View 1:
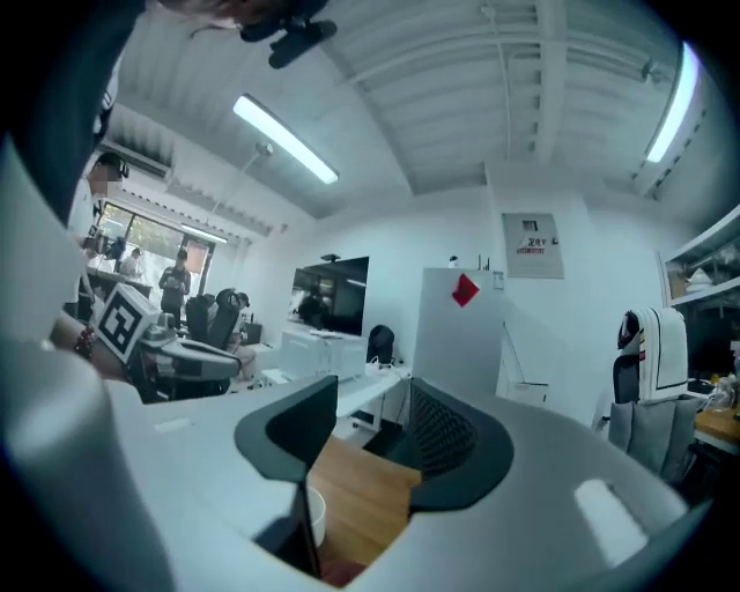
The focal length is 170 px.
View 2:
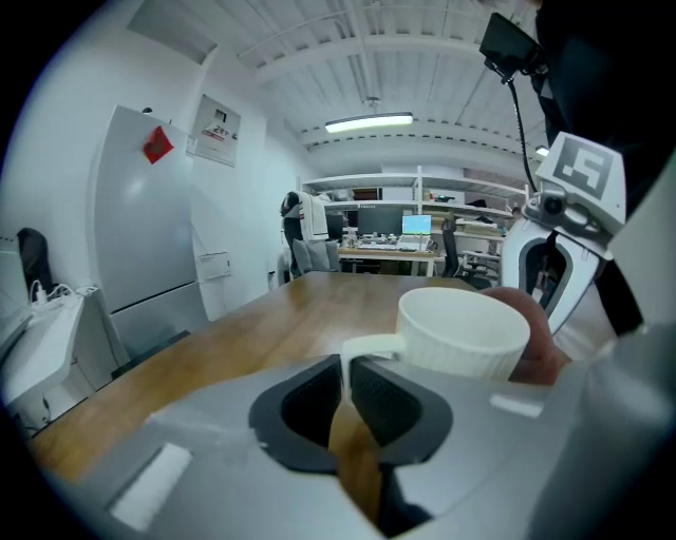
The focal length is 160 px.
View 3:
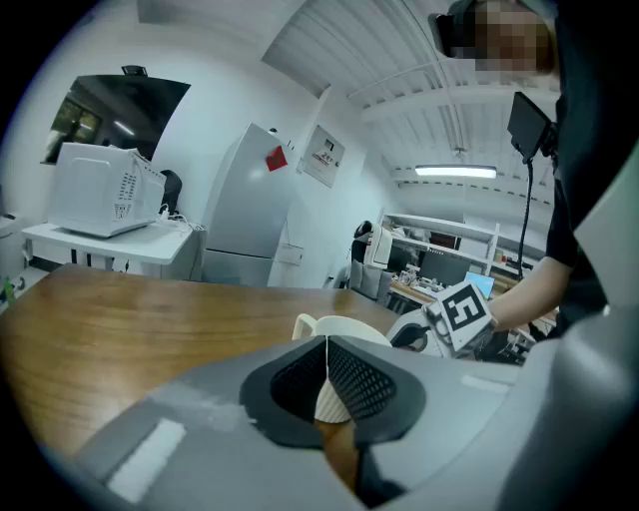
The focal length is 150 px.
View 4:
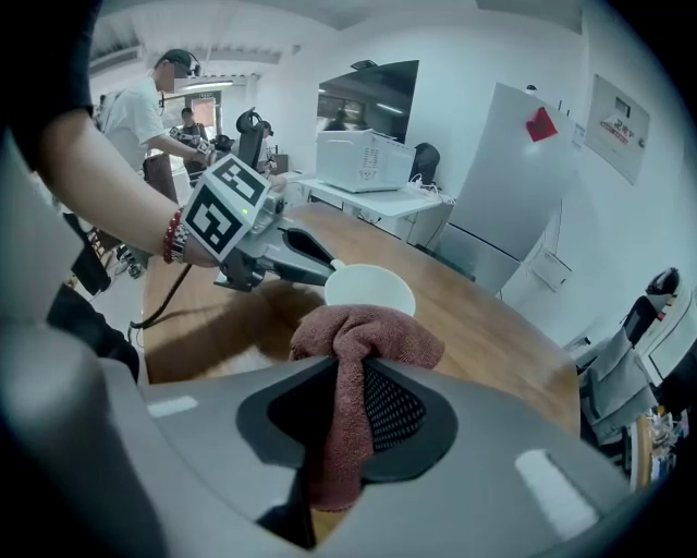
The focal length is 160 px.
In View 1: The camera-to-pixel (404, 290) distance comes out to 1.74 m.
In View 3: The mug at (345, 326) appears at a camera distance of 0.19 m.
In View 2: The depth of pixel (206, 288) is 1.06 m.
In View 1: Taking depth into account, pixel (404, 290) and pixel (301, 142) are 1.67 m apart.
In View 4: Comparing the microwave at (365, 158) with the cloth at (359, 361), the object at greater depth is the microwave.
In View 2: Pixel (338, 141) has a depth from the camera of 2.53 m.
